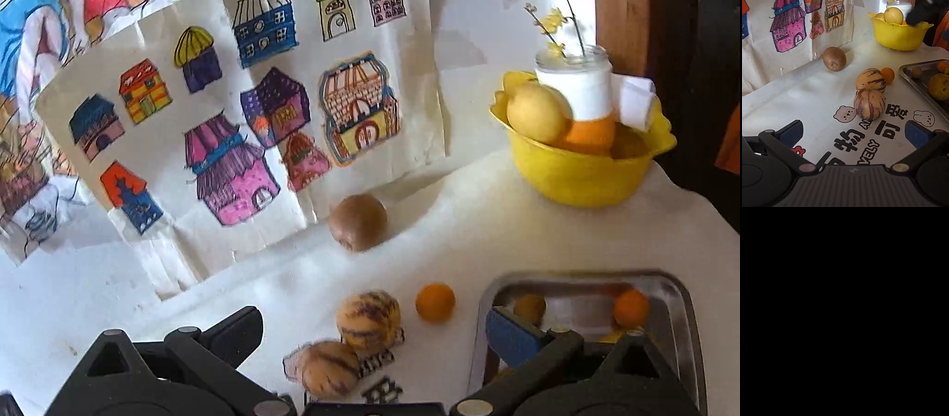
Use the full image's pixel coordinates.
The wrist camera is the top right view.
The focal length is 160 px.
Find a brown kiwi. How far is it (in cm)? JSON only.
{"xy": [834, 58], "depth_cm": 33.5}
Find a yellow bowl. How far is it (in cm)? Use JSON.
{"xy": [897, 37], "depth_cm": 43.9}
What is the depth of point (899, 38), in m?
0.44
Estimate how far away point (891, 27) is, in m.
0.42
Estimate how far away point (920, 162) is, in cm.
6.2
